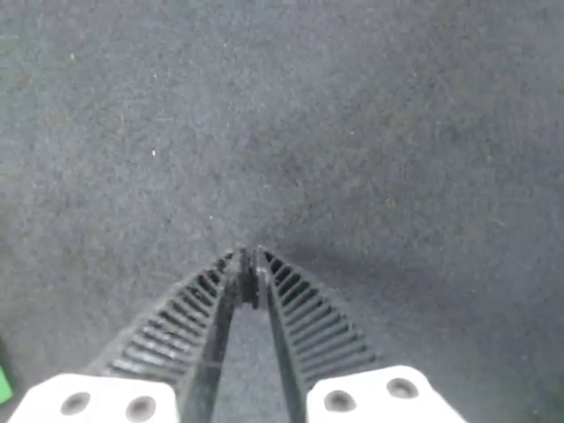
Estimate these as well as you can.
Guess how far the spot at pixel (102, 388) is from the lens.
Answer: Roughly 7.3 centimeters.
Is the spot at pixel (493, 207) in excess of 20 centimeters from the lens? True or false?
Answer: False.
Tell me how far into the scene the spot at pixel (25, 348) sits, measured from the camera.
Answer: Roughly 15.0 centimeters.
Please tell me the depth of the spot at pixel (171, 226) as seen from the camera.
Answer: Roughly 14.0 centimeters.
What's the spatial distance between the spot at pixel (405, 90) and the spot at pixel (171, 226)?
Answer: Roughly 9.0 centimeters.
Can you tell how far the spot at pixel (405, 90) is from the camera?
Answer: Roughly 12.6 centimeters.
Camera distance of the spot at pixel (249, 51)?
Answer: Roughly 13.5 centimeters.
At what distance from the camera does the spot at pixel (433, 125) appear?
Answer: Roughly 12.5 centimeters.
